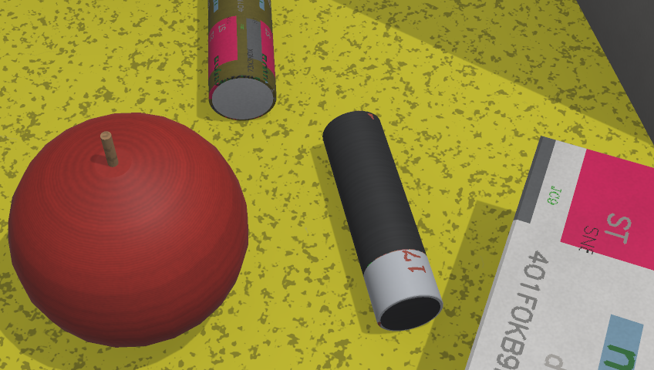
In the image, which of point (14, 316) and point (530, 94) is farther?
point (530, 94)

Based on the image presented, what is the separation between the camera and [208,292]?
0.24m

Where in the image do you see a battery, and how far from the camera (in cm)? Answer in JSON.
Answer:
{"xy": [381, 223], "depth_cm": 26.9}

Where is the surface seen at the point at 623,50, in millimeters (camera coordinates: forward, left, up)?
(318, -96, 43)

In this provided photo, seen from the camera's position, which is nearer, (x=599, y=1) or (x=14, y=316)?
(x=14, y=316)

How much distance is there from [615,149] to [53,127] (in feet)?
0.58

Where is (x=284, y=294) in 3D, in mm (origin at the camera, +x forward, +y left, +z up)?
(276, 12, -31)

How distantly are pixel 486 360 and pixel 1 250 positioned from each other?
14.4 centimetres

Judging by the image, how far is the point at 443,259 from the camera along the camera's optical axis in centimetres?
28.3

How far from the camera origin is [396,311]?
0.26 meters

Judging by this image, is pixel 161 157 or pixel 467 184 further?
pixel 467 184

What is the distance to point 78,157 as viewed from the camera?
235mm

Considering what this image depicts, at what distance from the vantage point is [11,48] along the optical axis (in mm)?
332

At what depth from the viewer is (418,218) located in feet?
0.96

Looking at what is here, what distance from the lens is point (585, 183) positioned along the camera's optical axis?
25.2 centimetres

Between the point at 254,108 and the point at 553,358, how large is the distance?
13.0 centimetres

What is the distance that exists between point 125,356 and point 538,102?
0.500 ft

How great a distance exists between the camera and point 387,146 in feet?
0.95
